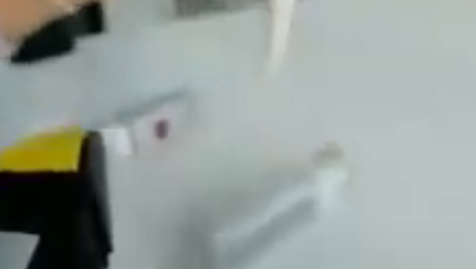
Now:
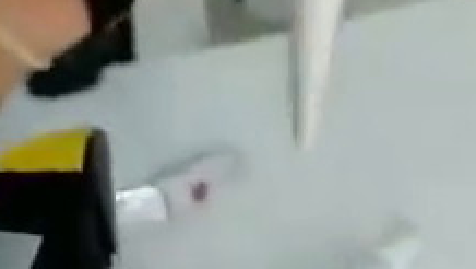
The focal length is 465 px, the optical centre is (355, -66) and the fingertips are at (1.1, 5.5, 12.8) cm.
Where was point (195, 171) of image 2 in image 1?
[158, 112]
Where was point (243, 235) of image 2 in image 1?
[198, 162]
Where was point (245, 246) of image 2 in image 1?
[198, 171]
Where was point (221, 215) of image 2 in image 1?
[180, 147]
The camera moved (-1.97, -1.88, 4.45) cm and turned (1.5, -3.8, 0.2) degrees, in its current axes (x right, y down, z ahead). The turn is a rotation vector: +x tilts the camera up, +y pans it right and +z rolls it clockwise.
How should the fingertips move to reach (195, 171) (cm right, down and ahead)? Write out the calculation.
Same point in image 1: (158, 112)
Lens distortion: too large to triangulate
Depth ~ 26.9 cm
Right of the camera ~ -10.7 cm
Down from the camera ~ 15.9 cm
Offset = (right, down, depth) - fingertips = (-10.7, 15.9, 26.9) - (1.1, 5.5, 12.8) = (-11.8, 10.4, 14.1) cm
Is that point where the fingertips would close? no
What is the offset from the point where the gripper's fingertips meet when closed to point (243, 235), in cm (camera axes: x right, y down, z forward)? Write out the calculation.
Same point in image 1: (198, 162)
Lens distortion: too large to triangulate
Depth ~ 23.6 cm
Right of the camera ~ -6.9 cm
Down from the camera ~ 18.5 cm
Offset = (right, down, depth) - fingertips = (-6.9, 18.5, 23.6) - (1.1, 5.5, 12.8) = (-8.0, 13.0, 10.8) cm
Is that point where the fingertips would close? no
